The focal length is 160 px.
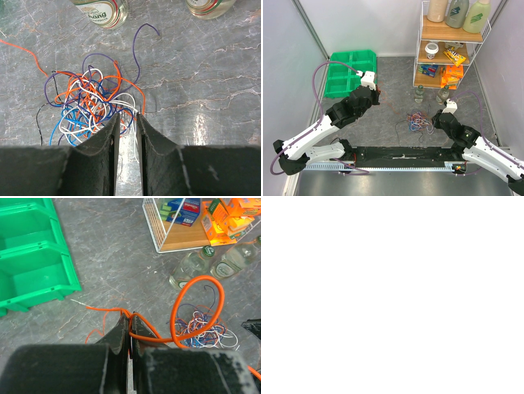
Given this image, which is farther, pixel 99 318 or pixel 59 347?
pixel 99 318

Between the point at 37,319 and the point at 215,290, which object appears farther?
the point at 215,290

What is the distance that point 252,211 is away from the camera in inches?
17.21

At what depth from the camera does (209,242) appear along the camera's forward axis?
537mm

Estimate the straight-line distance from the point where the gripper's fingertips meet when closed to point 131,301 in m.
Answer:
0.298

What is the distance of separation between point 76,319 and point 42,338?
0.299 ft

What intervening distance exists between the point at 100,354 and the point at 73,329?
0.404 meters

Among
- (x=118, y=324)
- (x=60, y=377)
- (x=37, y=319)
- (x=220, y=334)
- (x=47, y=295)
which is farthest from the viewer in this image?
(x=220, y=334)

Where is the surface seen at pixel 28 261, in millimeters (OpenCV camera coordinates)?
(-262, -87, 396)

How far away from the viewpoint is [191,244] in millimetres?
526

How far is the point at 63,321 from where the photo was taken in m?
0.407

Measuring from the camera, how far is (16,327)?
0.387m

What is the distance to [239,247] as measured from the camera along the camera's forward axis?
0.403 m

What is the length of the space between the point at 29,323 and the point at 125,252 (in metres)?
0.328

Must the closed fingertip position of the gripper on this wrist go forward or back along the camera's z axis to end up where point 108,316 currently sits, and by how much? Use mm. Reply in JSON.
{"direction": "forward", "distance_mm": 277}

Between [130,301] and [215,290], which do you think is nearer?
[130,301]

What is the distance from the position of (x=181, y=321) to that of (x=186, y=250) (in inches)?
9.43

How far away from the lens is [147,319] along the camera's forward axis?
17.23 inches

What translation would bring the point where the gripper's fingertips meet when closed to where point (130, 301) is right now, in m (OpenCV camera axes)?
(-0.005, -0.005, 0.298)

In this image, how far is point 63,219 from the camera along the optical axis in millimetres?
502

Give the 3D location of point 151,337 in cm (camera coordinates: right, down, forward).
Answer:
(1.1, 2.3, 8.9)

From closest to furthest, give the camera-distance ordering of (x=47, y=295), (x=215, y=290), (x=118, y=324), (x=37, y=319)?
(x=118, y=324) < (x=47, y=295) < (x=37, y=319) < (x=215, y=290)

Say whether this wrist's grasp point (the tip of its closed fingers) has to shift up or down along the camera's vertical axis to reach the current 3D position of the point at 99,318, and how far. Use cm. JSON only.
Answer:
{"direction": "down", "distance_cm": 3.9}

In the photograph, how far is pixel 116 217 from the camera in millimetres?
533

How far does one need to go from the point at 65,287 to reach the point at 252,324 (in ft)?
1.382

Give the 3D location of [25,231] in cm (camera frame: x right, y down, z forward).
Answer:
(-30.8, -18.7, 45.4)

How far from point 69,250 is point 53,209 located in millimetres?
129
